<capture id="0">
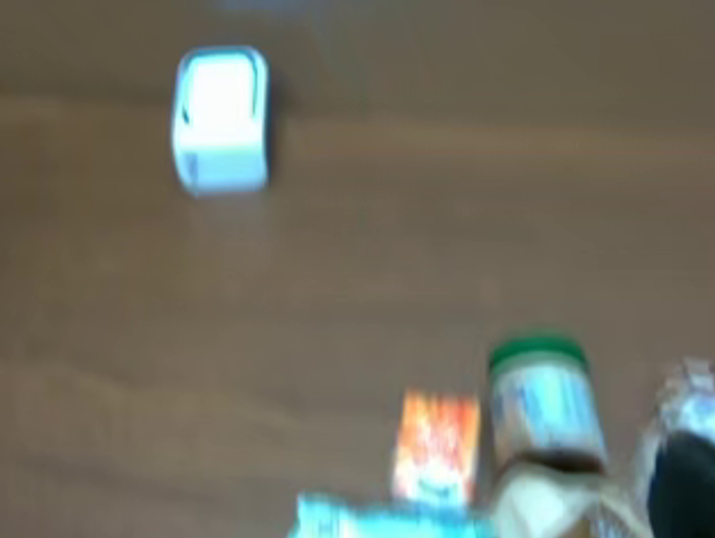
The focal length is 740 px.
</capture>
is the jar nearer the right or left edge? Right.
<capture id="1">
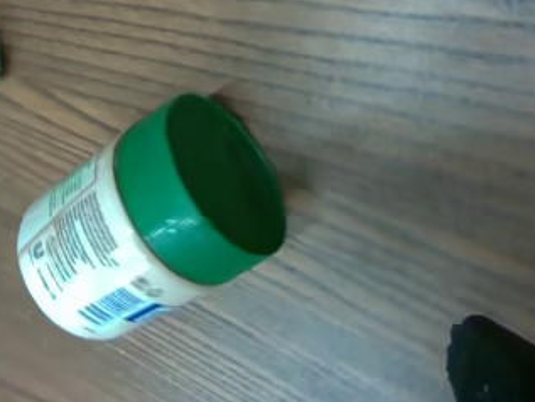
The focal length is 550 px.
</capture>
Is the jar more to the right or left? Left.
